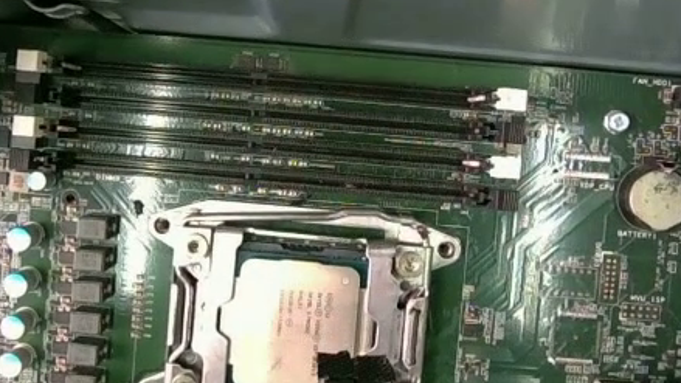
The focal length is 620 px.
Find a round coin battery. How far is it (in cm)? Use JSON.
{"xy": [661, 199], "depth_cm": 19.5}
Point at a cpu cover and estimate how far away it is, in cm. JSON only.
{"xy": [200, 298], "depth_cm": 19.8}
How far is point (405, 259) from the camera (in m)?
0.196
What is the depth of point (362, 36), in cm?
18.1
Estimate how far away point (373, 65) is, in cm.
20.0
